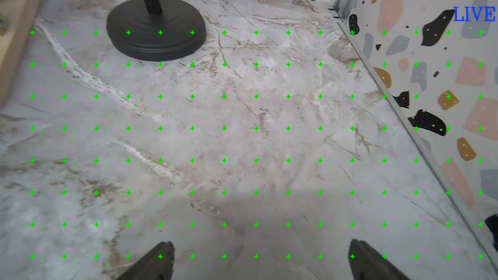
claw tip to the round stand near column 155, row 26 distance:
24 cm.
